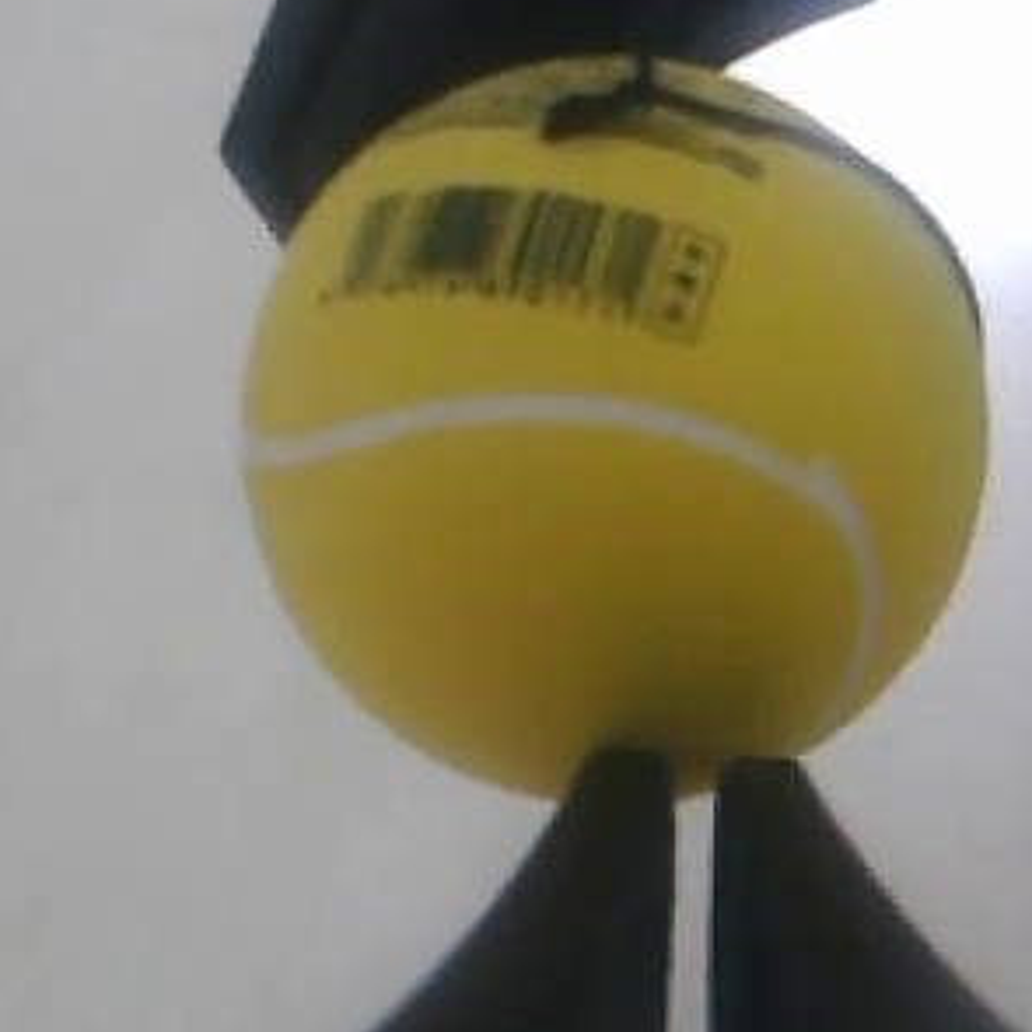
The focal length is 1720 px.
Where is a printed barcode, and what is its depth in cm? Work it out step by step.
Location: (456, 243)
Edges: (354, 235), (719, 278)
Apparent size = √((719 - 354)² + (278 - 235)²) = 368 px
True size ≈ 2.8 cm
Depth = focal length × true size / apparent size = 1720 × 2.8 / 368 = 13.1 cm
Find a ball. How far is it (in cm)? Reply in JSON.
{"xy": [620, 411], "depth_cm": 12.1}
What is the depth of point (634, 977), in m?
0.088
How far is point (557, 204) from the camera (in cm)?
12.5
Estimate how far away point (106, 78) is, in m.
0.478
